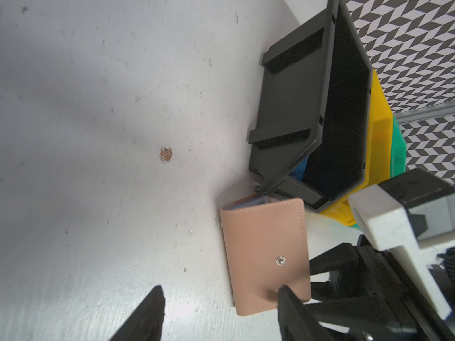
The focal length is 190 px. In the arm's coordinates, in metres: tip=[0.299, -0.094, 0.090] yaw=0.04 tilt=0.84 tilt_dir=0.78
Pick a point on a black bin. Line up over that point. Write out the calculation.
Black bin: pixel (313, 111)
Going straight down, the gripper lands at: (154, 254)
Offset right in the picture ≈ 0.103 m
Offset up in the picture ≈ 0.109 m
Picture right, in the arm's axes = (cos(yaw), sin(yaw)) = (cos(0.04), sin(0.04)) = (0.999, 0.040)
Picture up, in the arm's axes = (-sin(yaw), cos(yaw)) = (-0.040, 0.999)
Move = offset right × picture right + offset up × picture up = 0.103 × (0.999, 0.040) + 0.109 × (-0.040, 0.999) = (0.099, 0.113) m
Target = tip + move = (0.299, -0.094) + (0.099, 0.113) = (0.398, 0.019) m
Length of the move = √(0.099² + 0.113²) = 0.150 m
Lined up already (within 0.02 m)? 0.150 ≥ 0.02, so no
